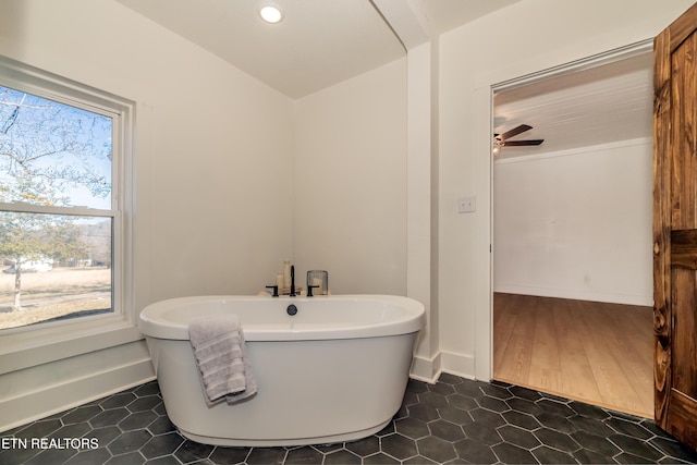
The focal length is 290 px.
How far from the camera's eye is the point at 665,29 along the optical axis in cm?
138

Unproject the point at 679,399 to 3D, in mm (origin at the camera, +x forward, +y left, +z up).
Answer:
(1333, -1512, -762)

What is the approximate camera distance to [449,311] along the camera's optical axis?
207 cm

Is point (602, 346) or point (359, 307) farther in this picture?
point (602, 346)

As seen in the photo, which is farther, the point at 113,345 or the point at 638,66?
the point at 638,66

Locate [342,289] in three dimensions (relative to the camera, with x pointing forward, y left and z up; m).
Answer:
(2.62, 0.05, -0.51)

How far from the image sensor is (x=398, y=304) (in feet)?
5.82

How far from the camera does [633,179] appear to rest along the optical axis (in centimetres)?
398

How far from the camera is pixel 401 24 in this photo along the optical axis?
1.83 meters

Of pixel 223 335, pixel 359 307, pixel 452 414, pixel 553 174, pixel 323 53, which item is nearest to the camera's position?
pixel 223 335

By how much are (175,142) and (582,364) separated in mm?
3332

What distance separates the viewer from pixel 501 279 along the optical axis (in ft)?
16.4

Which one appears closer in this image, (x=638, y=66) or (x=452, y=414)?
(x=452, y=414)

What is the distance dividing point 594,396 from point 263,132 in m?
3.07

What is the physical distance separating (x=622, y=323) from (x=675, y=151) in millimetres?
2633

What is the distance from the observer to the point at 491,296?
193 centimetres

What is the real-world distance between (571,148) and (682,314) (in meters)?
3.86

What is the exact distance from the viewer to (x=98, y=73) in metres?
1.70

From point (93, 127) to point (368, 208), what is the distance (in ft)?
6.38

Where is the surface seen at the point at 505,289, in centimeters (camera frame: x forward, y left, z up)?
(498, -269, -97)

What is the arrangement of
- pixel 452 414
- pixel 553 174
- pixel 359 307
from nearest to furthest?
pixel 452 414 < pixel 359 307 < pixel 553 174

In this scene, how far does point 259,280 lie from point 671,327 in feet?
8.65

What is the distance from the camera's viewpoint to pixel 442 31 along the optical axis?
81.6 inches
